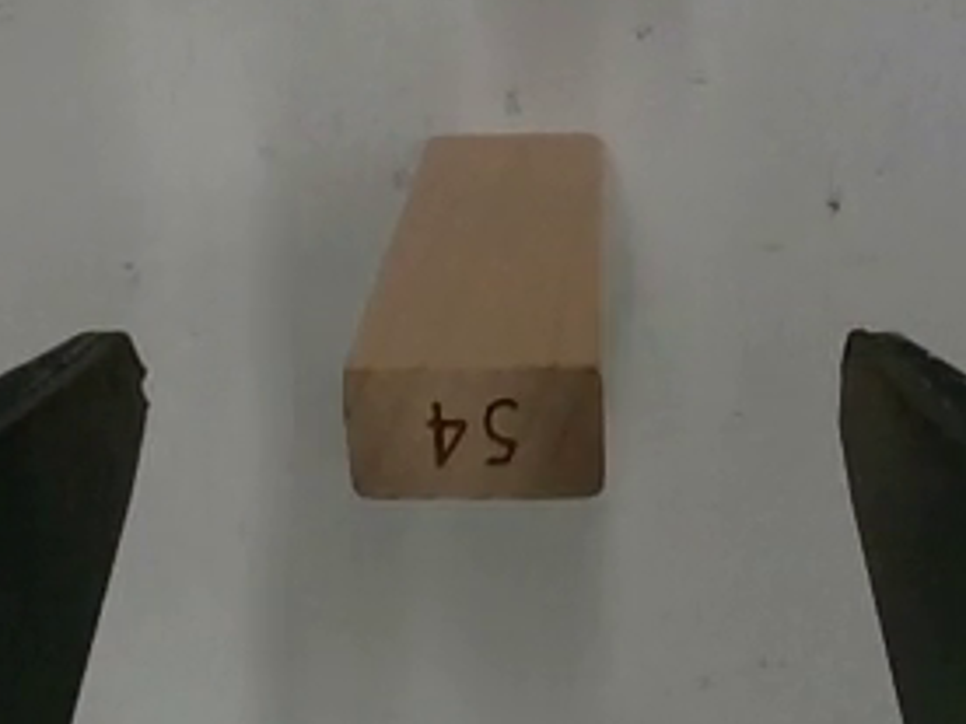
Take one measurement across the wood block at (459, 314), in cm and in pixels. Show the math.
True span ≈ 2.4 cm
Endpoints: (365, 314), (600, 314)
Apparent span = 600 - 365 = 235 px
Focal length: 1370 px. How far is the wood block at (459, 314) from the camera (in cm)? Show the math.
Distance = focal length × true span / apparent span = 1370 × 2.4 / 235 = 14.0 cm
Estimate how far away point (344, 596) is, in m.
0.225
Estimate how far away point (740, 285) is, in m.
0.204
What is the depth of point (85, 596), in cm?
13.5
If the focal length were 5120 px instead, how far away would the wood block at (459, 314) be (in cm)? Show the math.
Distance = focal length × true span / apparent span = 5120 × 2.4 / 235 = 52.3 cm
